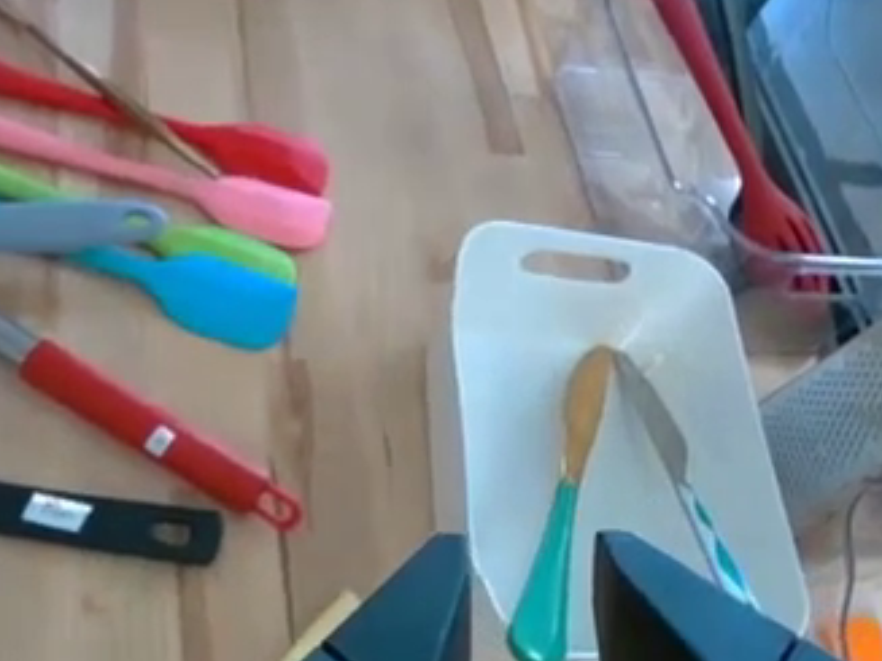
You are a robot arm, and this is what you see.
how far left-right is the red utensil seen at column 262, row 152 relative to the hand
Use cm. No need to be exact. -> Approximately 12 cm to the left.
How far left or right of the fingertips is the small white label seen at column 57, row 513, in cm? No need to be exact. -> Just about 17 cm to the left.
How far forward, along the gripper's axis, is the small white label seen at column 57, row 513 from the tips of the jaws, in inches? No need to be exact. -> Something like 9 in.
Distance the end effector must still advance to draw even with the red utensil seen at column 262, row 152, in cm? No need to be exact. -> That'd be 39 cm.
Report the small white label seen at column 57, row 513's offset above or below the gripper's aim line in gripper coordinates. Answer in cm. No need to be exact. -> The gripper should go 10 cm down.
